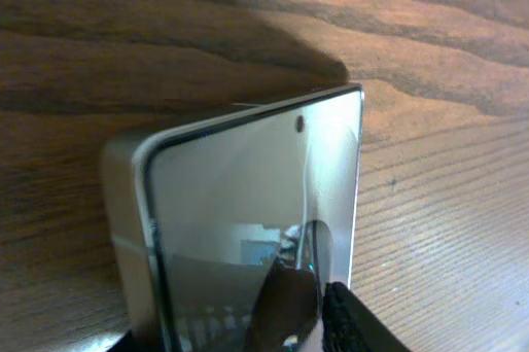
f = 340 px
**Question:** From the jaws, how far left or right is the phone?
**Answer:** 0.1 inches to the left.

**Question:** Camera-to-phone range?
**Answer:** 2.6 inches.

